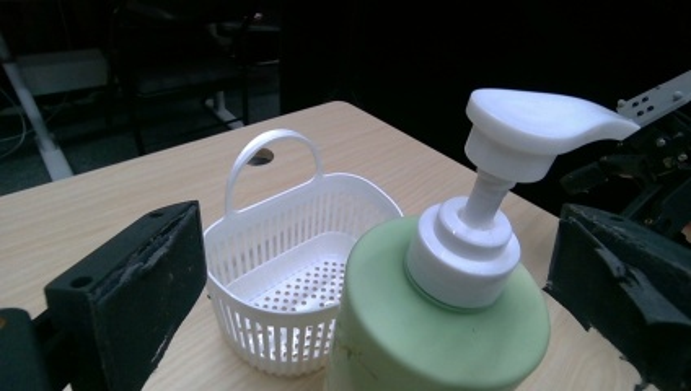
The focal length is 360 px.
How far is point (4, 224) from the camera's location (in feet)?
1.202

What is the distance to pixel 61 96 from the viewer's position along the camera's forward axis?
65.58 inches

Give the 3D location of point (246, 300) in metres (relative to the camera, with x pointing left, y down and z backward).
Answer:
(0.088, 0.093, -0.315)

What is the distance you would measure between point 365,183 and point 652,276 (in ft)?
0.849

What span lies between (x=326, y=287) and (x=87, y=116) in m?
1.910

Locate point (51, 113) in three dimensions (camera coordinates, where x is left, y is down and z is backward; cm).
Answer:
(135.0, -37.9, -160.8)

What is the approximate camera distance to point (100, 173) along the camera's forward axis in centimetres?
44.8

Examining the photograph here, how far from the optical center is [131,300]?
0.202 feet

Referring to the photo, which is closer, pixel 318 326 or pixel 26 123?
pixel 318 326

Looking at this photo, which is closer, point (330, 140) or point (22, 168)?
point (330, 140)

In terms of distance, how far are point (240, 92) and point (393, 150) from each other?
1.728 meters

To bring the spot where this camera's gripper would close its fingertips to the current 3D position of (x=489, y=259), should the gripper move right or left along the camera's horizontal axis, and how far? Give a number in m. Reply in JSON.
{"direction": "right", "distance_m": 0.036}

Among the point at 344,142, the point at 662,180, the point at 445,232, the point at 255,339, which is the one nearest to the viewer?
the point at 445,232

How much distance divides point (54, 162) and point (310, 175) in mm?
1383

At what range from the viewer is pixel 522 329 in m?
0.124

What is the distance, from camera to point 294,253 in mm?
343

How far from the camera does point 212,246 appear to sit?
0.261 metres

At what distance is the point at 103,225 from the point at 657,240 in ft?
1.471

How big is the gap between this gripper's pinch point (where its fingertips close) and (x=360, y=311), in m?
0.036

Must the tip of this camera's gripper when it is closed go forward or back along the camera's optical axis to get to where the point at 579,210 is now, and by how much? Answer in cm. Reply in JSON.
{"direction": "back", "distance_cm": 3.1}

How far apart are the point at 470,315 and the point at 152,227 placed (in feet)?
0.339

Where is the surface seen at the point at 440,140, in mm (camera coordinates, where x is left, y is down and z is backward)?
(-363, -210, -1350)

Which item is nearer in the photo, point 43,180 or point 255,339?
point 255,339

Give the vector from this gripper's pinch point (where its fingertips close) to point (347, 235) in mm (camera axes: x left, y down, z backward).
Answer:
(7, 33, -249)

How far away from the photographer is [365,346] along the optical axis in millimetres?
124

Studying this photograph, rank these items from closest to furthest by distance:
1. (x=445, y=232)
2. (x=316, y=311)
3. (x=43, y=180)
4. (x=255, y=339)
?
(x=445, y=232)
(x=316, y=311)
(x=255, y=339)
(x=43, y=180)

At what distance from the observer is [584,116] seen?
9.4cm
